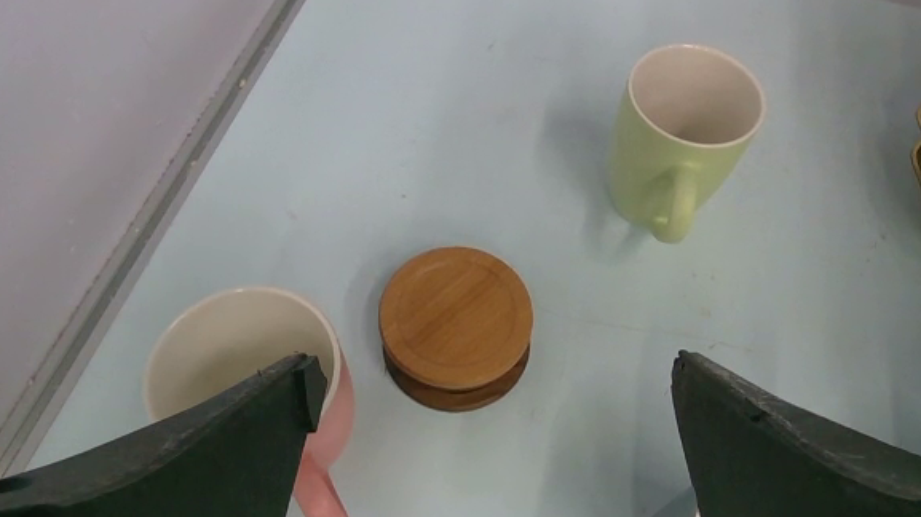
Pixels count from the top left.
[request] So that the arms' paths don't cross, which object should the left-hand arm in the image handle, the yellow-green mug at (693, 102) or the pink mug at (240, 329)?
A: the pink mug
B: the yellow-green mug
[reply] A: the pink mug
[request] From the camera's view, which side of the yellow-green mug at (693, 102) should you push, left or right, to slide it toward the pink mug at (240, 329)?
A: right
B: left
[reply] A: right
